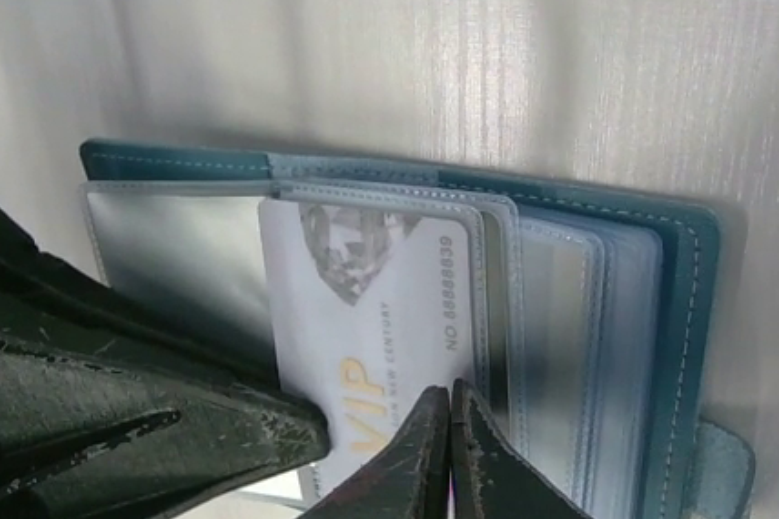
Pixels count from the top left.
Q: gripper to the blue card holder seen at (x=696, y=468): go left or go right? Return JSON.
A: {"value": "right"}
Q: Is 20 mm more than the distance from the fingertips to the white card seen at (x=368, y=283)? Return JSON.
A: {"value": false}
